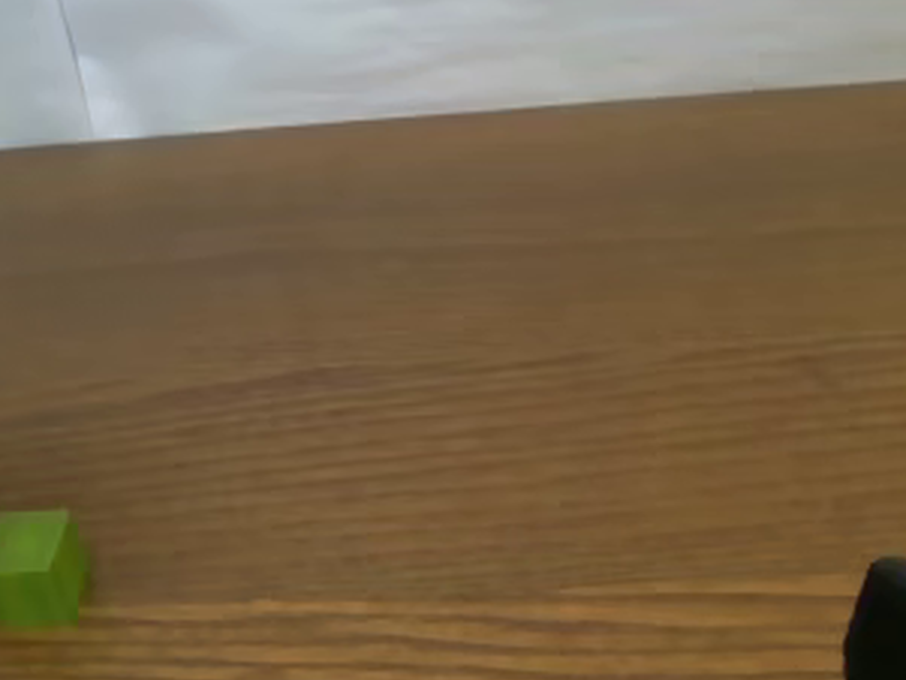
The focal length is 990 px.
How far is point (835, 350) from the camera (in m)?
0.40
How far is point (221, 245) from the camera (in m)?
0.52
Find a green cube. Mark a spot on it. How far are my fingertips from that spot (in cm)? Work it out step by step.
Where the fingertips would meet: pixel (372, 597), depth ≈ 9.8 cm
Green cube: pixel (28, 564), depth ≈ 30.6 cm
Ahead = object depth - fingertip depth = 30.6 - 9.8 = 20.8 cm
Right of the fingertips ≈ -10.6 cm
Down from the fingertips ≈ 5.2 cm
Straight-line distance = √(ahead² + right² + down²) = √(20.8² + (-10.6)² + 5.2²) = 23.9 cm
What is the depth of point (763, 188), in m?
0.51
